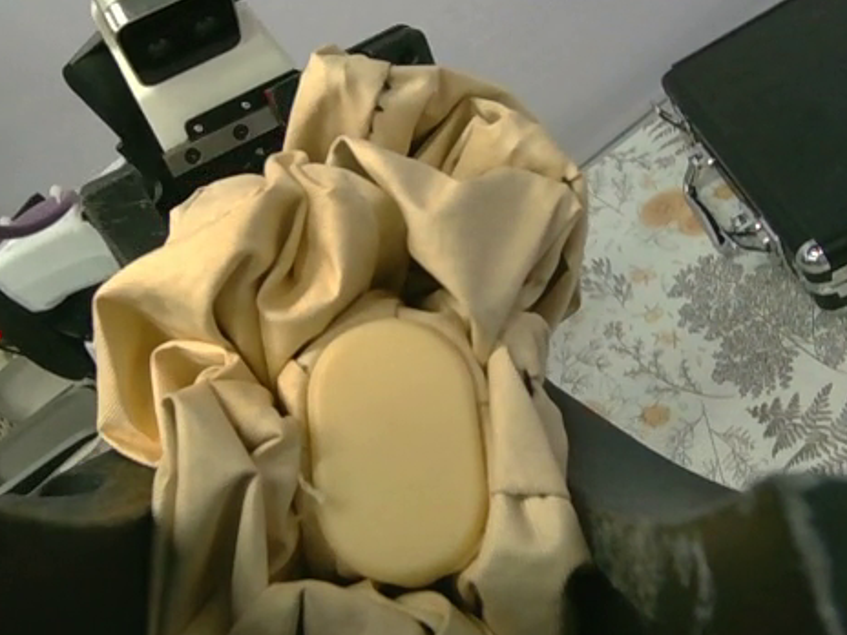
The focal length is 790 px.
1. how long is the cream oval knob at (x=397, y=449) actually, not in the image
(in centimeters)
2.6 cm.
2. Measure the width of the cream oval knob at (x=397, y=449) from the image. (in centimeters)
1.8 cm.
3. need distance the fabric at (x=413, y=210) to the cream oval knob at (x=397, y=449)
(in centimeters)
2.6 cm.
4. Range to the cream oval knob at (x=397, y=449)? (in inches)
3.1 in.
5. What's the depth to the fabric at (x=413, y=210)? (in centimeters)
8.9 cm.
